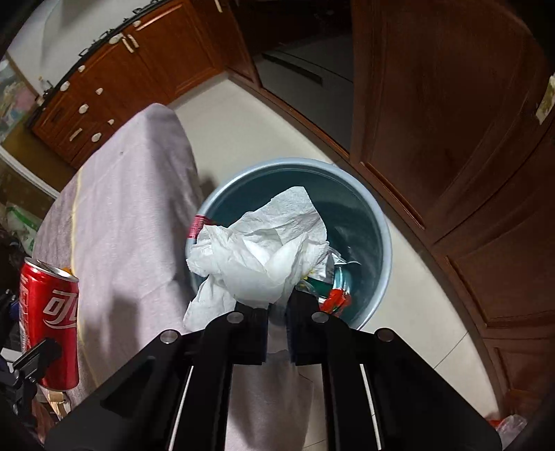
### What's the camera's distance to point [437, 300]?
~490 mm

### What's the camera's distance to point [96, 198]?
~266 mm

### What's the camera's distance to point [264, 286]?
~94 mm

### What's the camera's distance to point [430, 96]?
~233 mm

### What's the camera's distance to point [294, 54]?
~480 mm

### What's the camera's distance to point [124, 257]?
~200 mm

